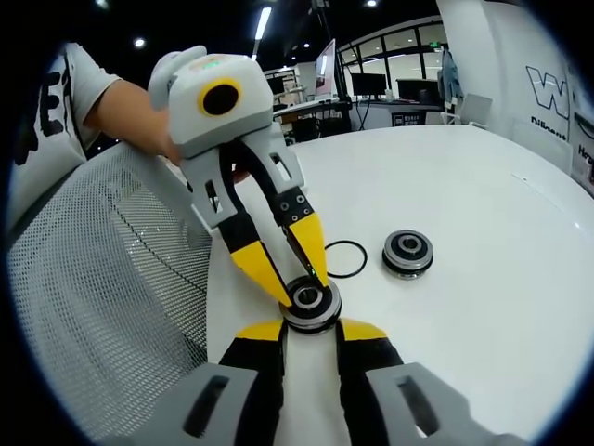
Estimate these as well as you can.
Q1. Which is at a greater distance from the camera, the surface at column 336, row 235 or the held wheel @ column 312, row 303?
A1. The surface at column 336, row 235.

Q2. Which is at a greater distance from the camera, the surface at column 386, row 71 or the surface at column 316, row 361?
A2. The surface at column 386, row 71.

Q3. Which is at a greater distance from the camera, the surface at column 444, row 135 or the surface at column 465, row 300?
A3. The surface at column 444, row 135.

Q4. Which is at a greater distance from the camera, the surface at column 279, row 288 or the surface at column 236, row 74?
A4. The surface at column 279, row 288.

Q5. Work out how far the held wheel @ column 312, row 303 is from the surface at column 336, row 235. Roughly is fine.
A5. Approx. 0.09 m.

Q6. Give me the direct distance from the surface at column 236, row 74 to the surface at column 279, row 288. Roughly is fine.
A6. Approx. 0.13 m.

